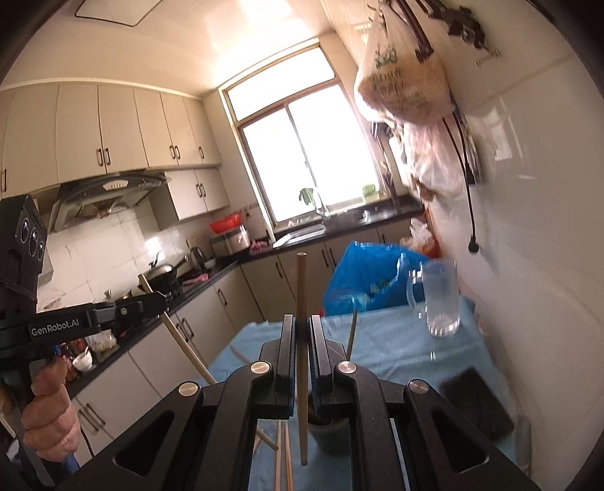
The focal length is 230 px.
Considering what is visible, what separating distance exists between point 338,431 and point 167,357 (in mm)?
1150

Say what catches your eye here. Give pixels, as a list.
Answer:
- dark utensil cup (327, 427)
- black phone (478, 404)

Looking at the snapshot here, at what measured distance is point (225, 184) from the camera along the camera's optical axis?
7.368 feet

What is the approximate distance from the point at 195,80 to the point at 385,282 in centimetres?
240.5

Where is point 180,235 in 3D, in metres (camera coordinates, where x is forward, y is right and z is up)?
(1.979, -1.097, 0.242)

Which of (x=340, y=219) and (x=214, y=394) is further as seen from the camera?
(x=340, y=219)

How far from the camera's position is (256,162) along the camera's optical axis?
7.201ft

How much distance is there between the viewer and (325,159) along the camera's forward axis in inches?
77.76

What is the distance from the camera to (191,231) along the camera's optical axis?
2.112 meters

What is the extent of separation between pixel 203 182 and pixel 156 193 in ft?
1.581

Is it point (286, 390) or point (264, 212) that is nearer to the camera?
point (286, 390)

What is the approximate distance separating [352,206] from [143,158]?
1.793m

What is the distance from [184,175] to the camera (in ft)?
5.753

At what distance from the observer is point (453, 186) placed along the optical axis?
50.8 centimetres

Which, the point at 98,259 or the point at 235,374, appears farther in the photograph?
the point at 98,259

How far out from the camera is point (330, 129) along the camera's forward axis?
6.074ft

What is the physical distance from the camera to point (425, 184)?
0.575 metres

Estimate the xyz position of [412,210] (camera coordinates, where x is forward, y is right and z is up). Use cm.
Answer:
(133.1, 73.4, 32.9)
